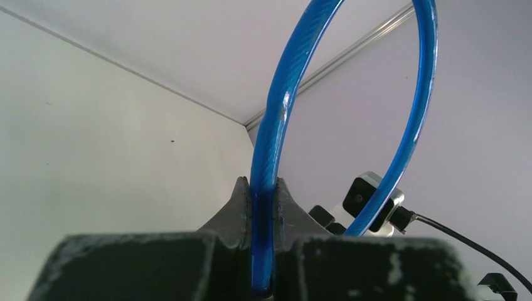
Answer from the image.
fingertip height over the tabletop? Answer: About 324mm
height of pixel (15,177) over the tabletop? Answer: About 0mm
